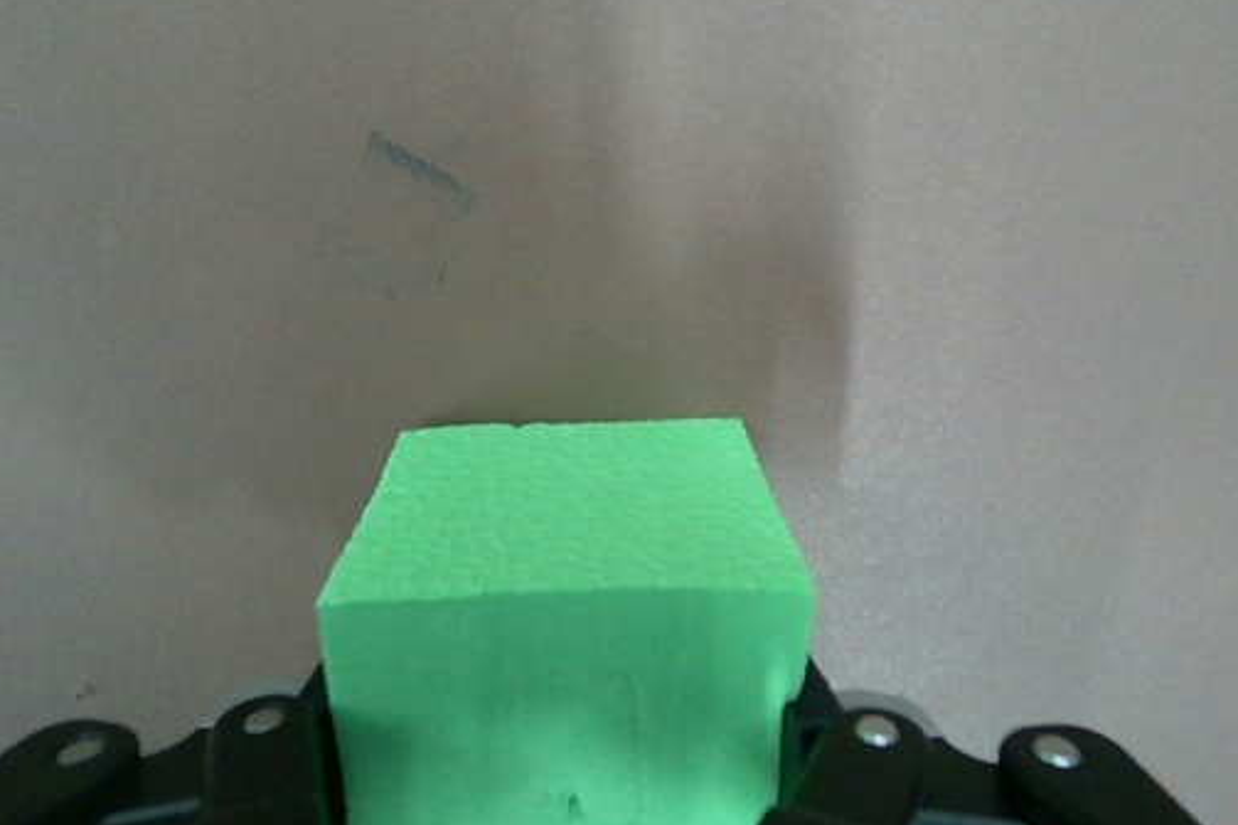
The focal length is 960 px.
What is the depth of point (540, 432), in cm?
15.9
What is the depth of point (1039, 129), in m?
0.158
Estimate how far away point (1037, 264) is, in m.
0.163
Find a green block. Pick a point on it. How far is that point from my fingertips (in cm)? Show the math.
Where the fingertips would meet: pixel (575, 672), depth ~ 16.4 cm
Green block: pixel (564, 609), depth ~ 10.9 cm
Forward = object depth - fingertip depth = 10.9 - 16.4 = -5.5 cm
Right of the fingertips ~ 0.2 cm
Down from the fingertips ~ -2.8 cm
Distance = sqrt(forward**2 + right**2 + down**2) = sqrt((-5.5)**2 + 0.2**2 + (-2.8)**2) = 6.2 cm
